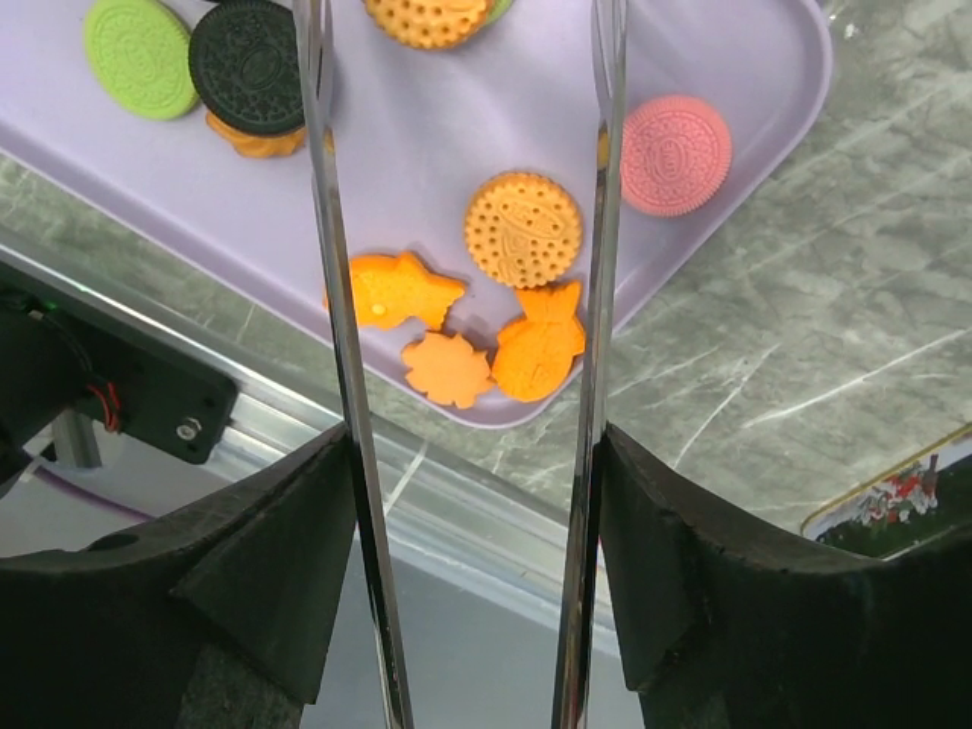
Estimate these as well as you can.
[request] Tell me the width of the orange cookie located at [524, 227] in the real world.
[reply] approximately 4.7 centimetres
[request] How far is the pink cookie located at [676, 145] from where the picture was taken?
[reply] approximately 22.1 centimetres
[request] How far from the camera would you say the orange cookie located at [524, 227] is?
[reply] approximately 24.0 centimetres
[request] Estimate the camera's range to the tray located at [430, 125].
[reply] approximately 23.2 centimetres
